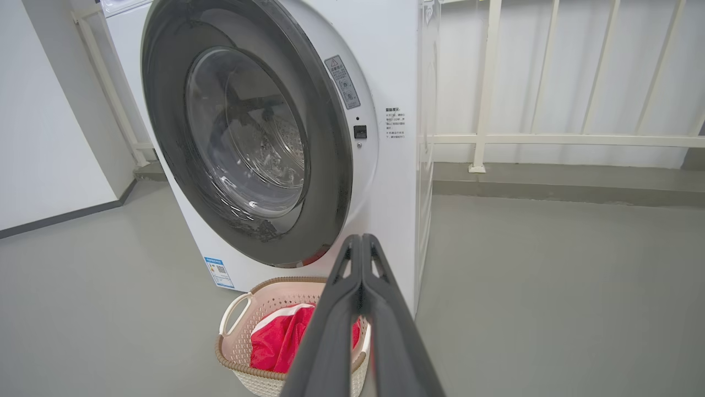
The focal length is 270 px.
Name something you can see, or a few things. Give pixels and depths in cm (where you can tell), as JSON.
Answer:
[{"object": "white railing", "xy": [484, 83], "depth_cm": 103.5}, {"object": "white wall", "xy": [44, 110]}]

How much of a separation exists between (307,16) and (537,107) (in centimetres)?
109.6

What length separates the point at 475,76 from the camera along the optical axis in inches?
44.67

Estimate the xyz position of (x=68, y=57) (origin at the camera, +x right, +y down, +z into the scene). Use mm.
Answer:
(-1396, -712, 1270)

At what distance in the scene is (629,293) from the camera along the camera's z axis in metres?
0.629

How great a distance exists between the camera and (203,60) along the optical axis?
46.2 centimetres

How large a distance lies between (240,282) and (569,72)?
1420 millimetres

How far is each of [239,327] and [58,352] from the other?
0.574 meters

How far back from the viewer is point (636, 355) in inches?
19.48

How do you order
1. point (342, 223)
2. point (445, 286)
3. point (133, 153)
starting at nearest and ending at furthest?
point (342, 223), point (445, 286), point (133, 153)

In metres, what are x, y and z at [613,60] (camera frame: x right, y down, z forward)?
(1.020, -0.536, 0.976)

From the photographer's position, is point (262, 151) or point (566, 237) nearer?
point (262, 151)

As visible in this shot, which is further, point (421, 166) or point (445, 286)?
point (445, 286)

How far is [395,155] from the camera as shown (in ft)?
1.429

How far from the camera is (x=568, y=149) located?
119.2cm

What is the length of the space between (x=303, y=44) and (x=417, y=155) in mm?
227

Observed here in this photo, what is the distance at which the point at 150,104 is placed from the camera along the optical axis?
20.14 inches

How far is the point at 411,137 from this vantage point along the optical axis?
1.359ft
